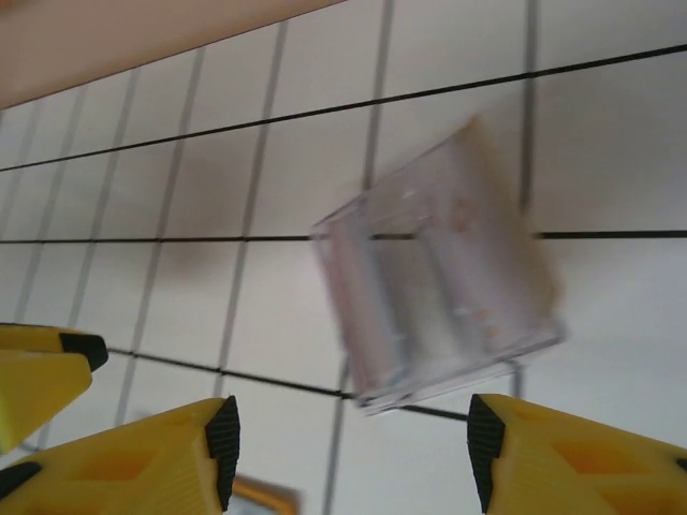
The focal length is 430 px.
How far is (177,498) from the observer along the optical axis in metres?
0.063

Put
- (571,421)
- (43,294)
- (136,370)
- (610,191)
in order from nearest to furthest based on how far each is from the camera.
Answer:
(571,421) → (610,191) → (136,370) → (43,294)

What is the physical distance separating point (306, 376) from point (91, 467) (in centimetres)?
21.3

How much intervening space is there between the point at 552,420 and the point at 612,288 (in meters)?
0.163

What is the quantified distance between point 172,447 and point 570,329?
0.201m

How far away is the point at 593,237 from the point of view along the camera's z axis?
0.710ft

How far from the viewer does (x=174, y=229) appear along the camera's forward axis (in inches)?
14.51

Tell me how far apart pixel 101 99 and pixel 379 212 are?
0.415 metres

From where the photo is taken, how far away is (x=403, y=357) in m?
0.196

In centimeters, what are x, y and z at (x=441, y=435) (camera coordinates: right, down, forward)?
(5.3, 9.3, 22.7)

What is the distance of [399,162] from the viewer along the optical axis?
279mm

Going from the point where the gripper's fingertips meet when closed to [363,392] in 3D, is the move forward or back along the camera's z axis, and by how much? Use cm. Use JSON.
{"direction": "forward", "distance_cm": 11.0}

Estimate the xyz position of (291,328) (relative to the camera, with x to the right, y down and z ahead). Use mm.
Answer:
(-35, 45, 288)

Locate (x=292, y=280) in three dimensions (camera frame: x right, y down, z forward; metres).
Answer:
(-0.035, 0.013, 0.297)

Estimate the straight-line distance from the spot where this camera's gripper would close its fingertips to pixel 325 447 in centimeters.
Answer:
18.1

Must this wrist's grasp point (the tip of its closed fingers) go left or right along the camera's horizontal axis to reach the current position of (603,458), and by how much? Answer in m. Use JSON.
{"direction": "right", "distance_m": 0.040}

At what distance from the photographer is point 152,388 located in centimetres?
33.5

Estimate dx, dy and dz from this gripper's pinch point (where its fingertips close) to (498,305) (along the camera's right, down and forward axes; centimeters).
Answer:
(6.0, -1.7, 7.7)

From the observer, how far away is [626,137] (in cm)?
21.9

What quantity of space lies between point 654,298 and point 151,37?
472 millimetres

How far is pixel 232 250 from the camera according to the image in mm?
331

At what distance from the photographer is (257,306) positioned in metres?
0.306

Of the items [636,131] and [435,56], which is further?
[435,56]

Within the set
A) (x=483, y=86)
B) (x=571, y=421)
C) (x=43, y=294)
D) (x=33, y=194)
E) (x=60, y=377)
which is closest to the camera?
(x=571, y=421)

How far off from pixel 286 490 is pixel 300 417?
44 mm

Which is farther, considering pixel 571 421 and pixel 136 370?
pixel 136 370
